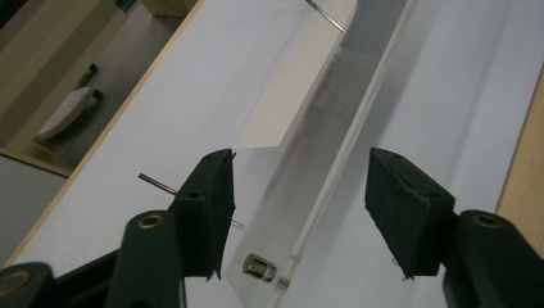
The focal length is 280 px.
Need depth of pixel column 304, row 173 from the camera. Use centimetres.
About 28.1 centimetres

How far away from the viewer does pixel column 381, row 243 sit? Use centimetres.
About 22.9 centimetres

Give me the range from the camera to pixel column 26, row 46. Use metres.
About 1.085 metres

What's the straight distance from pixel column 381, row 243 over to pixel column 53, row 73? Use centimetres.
About 145.8 centimetres

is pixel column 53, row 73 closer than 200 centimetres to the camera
Yes

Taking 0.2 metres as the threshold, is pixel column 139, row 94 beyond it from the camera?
Yes

